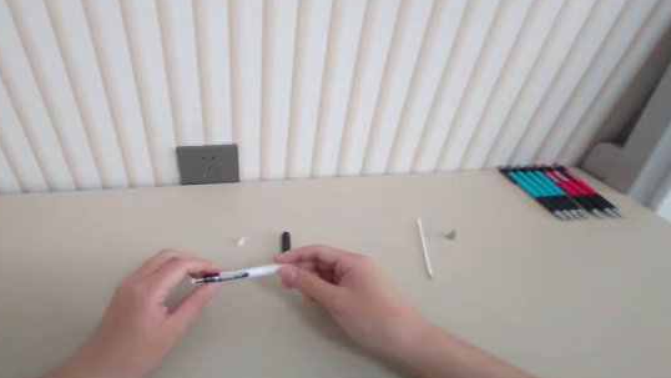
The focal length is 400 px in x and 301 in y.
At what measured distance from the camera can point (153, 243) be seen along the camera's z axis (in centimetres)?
47.1

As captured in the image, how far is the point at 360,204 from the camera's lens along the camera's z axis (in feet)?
1.944

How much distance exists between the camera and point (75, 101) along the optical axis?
42.1 centimetres

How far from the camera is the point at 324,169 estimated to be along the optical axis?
1.622 metres

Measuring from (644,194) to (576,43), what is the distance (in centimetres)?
31.5

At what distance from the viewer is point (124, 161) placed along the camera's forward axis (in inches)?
20.62

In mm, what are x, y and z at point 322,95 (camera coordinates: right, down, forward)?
(-36, -408, 1303)

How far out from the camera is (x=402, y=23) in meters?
1.160

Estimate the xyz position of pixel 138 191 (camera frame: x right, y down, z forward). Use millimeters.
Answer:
(-290, 12, 564)

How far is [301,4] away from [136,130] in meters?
0.817

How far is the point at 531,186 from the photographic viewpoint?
0.685m

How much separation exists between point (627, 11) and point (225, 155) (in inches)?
22.19

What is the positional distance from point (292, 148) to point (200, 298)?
116.8 centimetres

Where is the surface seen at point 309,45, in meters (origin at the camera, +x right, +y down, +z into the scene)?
(-0.065, -0.576, 1.139)

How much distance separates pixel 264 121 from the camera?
1.352m

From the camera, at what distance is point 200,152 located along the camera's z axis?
1.755 feet
